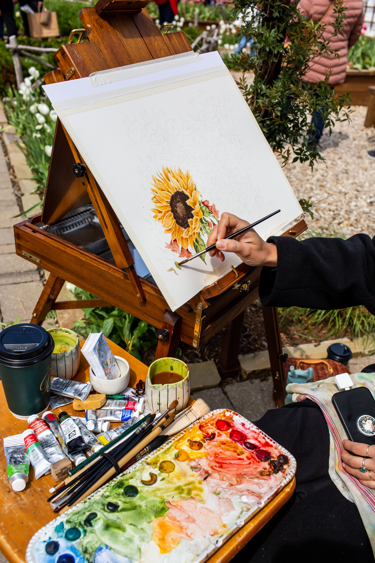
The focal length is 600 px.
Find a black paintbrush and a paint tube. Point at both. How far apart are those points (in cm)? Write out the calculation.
Black paintbrush: at (229, 236), depth ≈ 104.6 cm
Paint tube: at (16, 461), depth ≈ 87.5 cm
Difference in the image plane ≈ 46.9 cm
Depth difference = 104.6 - 87.5 = 17.1 cm
Total distance = √(difference in the image plane² + depth difference²) = √(46.9² + 17.1²) = 49.9 cm
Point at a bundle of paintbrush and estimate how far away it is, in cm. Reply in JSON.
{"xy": [109, 463], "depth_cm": 85.8}
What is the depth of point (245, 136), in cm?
126.5
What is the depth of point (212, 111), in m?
1.211
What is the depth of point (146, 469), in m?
0.851
